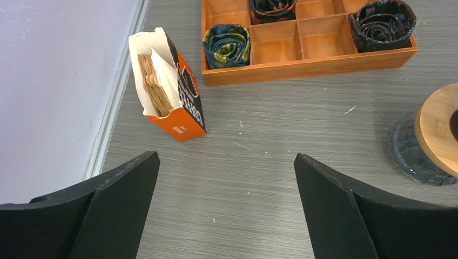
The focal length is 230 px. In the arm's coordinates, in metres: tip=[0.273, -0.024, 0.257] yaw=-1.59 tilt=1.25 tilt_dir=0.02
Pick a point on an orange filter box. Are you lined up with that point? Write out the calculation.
Orange filter box: at (182, 124)
Where the gripper would land if lowered vertically: (245, 197)
Error right in the picture ≈ -0.086 m
Error up in the picture ≈ 0.095 m
Picture right, in the arm's axes = (cos(yaw), sin(yaw)) = (cos(-1.59), sin(-1.59)) = (-0.019, -1.000)
Picture up, in the arm's axes = (-sin(yaw), cos(yaw)) = (1.000, -0.019)
Move = error right × picture right + error up × picture up = -0.086 × (-0.019, -1.000) + 0.095 × (1.000, -0.019) = (0.097, 0.084) m
Goal = tip + move = (0.273, -0.024) + (0.097, 0.084) = (0.370, 0.060) m
Distance to move = √(0.097² + 0.084²) = 0.128 m
Lined up (within 0.02 m)? 0.128 ≥ 0.02, so no
